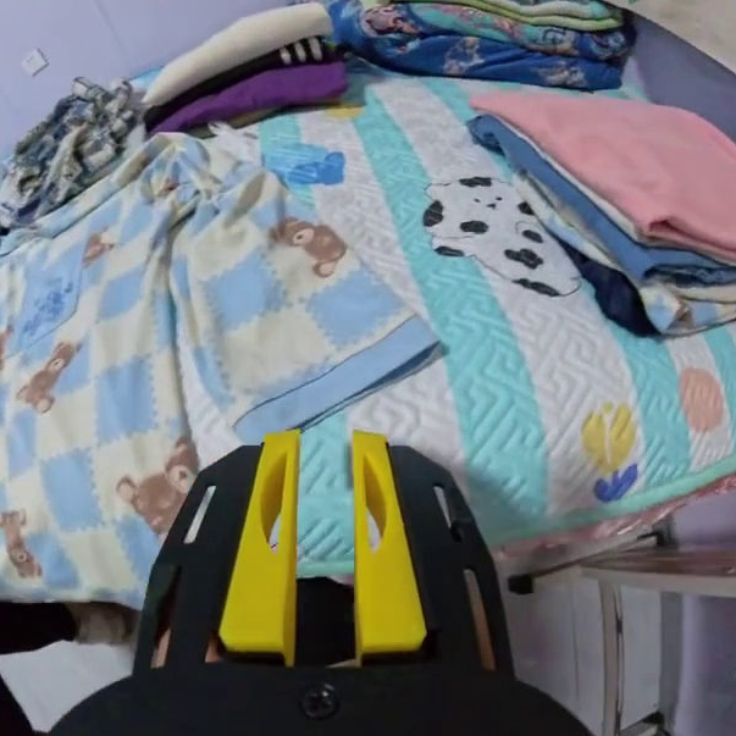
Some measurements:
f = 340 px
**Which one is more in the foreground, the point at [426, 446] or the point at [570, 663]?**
the point at [426, 446]

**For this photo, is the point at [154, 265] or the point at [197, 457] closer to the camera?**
the point at [197, 457]

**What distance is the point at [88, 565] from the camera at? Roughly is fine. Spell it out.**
twenty centimetres

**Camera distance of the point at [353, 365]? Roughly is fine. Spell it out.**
twenty-four centimetres

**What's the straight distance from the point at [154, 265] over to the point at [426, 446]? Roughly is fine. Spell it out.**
thirty centimetres

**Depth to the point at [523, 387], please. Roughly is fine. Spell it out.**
twenty-three centimetres

